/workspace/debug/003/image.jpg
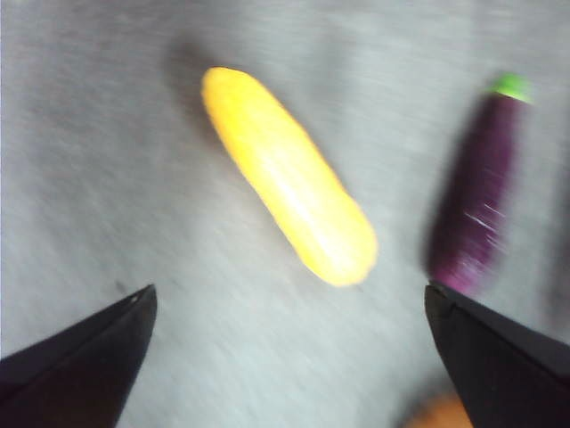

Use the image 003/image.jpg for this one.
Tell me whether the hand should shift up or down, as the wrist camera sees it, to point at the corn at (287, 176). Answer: In my own camera frame, to point at the corn at (287, 176) I have to go up.
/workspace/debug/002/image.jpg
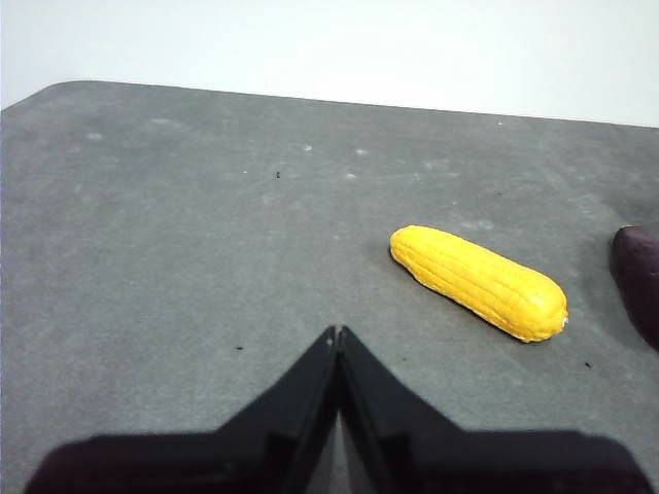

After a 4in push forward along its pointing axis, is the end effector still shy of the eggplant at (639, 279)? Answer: yes
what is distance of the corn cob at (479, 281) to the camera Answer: The corn cob at (479, 281) has a depth from the camera of 12.2in.
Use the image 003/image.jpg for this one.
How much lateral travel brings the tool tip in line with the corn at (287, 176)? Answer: The sideways correction needed to align the end effector with the corn at (287, 176) is 0.1in to the left.
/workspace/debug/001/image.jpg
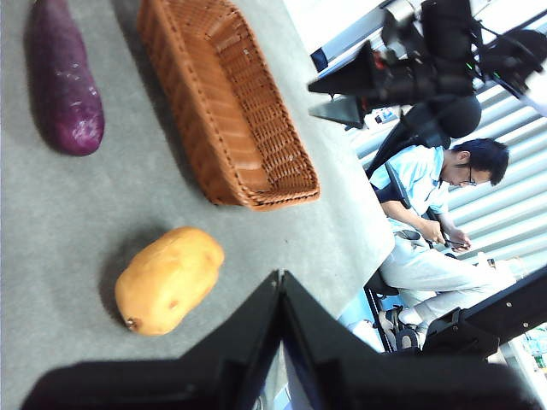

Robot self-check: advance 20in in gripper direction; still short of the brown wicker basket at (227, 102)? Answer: no
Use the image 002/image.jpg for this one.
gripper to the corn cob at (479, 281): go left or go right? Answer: To reach the corn cob at (479, 281), the hand has to go right.
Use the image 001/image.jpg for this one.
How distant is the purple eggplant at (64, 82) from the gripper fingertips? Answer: The gap from the gripper tips to the purple eggplant at (64, 82) is around 9.5in.
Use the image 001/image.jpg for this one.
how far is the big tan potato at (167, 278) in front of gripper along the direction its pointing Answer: The big tan potato at (167, 278) lies ahead of the gripper tips, along the gripper axis, by 4.3in.
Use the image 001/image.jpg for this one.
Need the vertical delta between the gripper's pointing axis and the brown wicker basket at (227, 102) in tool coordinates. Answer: Measured in the wrist cam image, the brown wicker basket at (227, 102)'s vertical distance from the end effector's aim line is 0.7in up.
